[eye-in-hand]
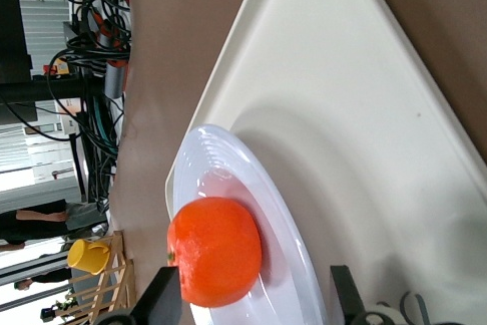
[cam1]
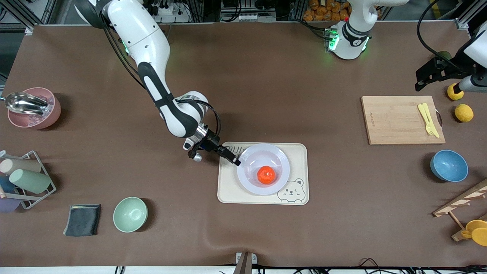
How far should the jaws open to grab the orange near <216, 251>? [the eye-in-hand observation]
Approx. 59 mm.
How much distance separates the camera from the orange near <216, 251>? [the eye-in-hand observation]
Approx. 231 mm.
